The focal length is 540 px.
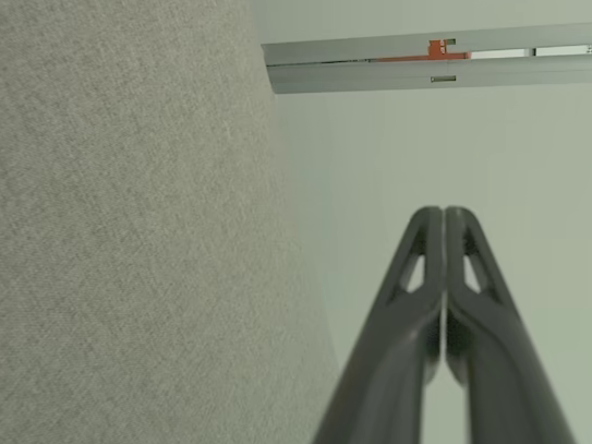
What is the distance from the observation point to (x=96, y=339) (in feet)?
0.76

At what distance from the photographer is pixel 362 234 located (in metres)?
0.89

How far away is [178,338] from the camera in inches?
11.08

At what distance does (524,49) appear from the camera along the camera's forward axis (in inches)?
25.75

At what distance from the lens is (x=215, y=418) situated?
0.32m

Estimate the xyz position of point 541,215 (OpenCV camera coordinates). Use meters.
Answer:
(0.385, -0.009, 0.786)

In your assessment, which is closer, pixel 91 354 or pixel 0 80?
pixel 0 80

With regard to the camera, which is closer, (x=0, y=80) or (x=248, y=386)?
(x=0, y=80)

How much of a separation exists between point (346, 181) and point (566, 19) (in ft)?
1.31

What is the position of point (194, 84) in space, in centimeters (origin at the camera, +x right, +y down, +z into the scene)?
(-5.3, -7.4, 30.2)

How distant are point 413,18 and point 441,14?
36 mm

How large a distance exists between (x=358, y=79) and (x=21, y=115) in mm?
593

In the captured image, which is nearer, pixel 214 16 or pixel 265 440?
pixel 214 16

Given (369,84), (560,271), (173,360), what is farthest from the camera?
(560,271)

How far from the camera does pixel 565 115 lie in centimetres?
68.5

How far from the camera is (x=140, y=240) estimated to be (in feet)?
0.84

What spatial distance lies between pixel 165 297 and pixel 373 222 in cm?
62.9

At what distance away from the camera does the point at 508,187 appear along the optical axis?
77.2cm

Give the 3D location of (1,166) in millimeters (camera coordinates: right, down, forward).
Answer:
(-92, -18, 192)

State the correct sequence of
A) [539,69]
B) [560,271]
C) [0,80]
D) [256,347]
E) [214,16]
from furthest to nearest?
[560,271]
[539,69]
[256,347]
[214,16]
[0,80]

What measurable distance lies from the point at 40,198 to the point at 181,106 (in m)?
0.10

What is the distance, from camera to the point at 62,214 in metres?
0.21

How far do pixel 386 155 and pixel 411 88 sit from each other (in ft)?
0.37
